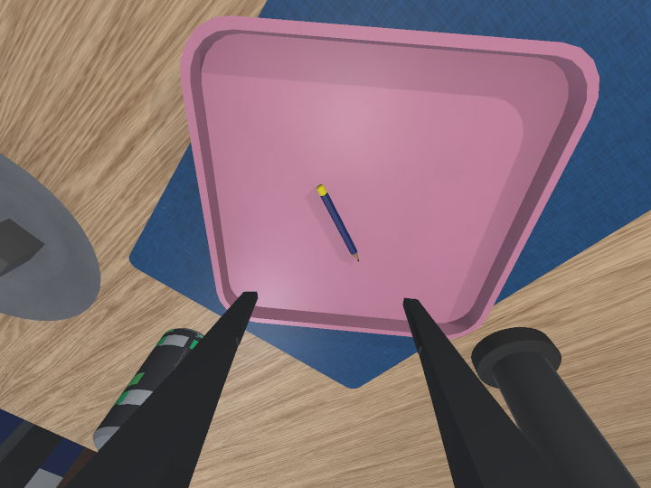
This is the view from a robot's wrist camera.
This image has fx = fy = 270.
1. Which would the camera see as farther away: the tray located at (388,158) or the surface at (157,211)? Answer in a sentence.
That would be the surface at (157,211).
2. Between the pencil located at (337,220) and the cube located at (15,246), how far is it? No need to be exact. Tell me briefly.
Straight line: 312 millimetres.
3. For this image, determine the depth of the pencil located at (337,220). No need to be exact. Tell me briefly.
Close to 245 millimetres.
